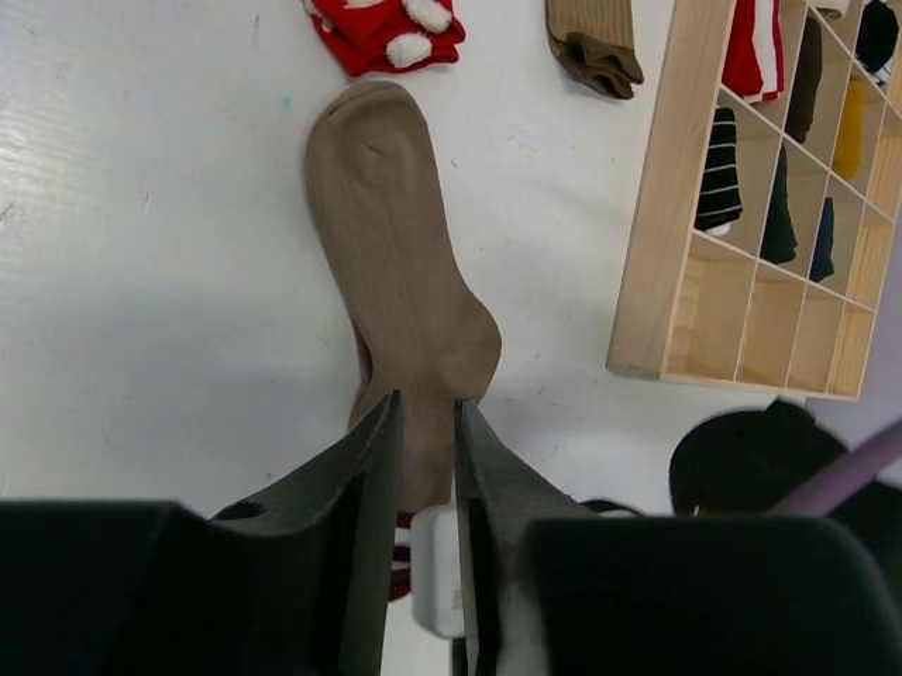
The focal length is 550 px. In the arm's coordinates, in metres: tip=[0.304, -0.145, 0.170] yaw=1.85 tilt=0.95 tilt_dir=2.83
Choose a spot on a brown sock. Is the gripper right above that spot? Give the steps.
Brown sock: pixel (589, 31)
Going straight down, the gripper lands at: (242, 341)
Error right in the picture ~ 0.229 m
Error up in the picture ~ 0.196 m
Picture right, in the arm's axes = (cos(yaw), sin(yaw)) = (cos(1.85), sin(1.85)) = (-0.276, 0.961)
Picture up, in the arm's axes = (-sin(yaw), cos(yaw)) = (-0.961, -0.276)
Move = error right * picture right + error up * picture up = 0.229 * (-0.276, 0.961) + 0.196 * (-0.961, -0.276) = (-0.252, 0.166) m
Target = tip + move = (0.304, -0.145) + (-0.252, 0.166) = (0.052, 0.021) m
Length of the move = sqrt((-0.252)**2 + 0.166**2) = 0.302 m
Lined up (within 0.02 m)? 0.302 >= 0.02, so no
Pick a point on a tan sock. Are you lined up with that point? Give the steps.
Tan sock: pixel (427, 338)
Going straight down, the gripper lands at: (242, 341)
Error right in the picture ~ 0.109 m
Error up in the picture ~ -0.006 m
Picture right, in the arm's axes = (cos(yaw), sin(yaw)) = (cos(1.85), sin(1.85)) = (-0.276, 0.961)
Picture up, in the arm's axes = (-sin(yaw), cos(yaw)) = (-0.961, -0.276)
Move = error right * picture right + error up * picture up = 0.109 * (-0.276, 0.961) + (-0.006) * (-0.961, -0.276) = (-0.024, 0.106) m
Target = tip + move = (0.304, -0.145) + (-0.024, 0.106) = (0.280, -0.039) m
Length of the move = sqrt((-0.024)**2 + 0.106**2) = 0.109 m
Lined up (within 0.02 m)? 0.109 >= 0.02, so no
